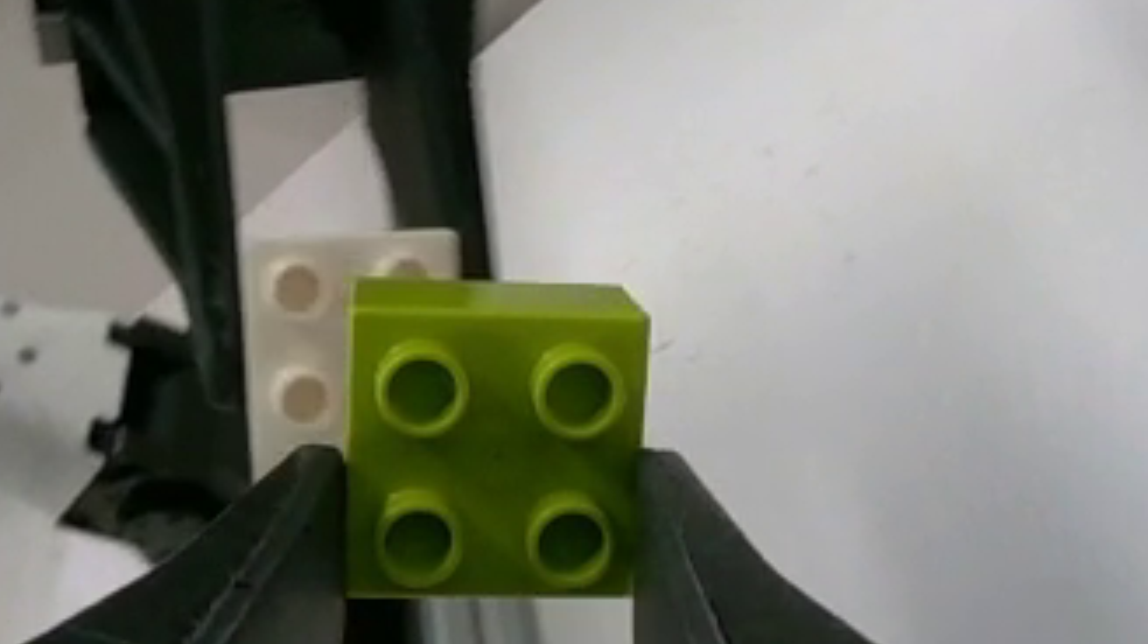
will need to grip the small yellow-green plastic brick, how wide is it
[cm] 3.1 centimeters
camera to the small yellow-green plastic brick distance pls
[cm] 14.3 centimeters
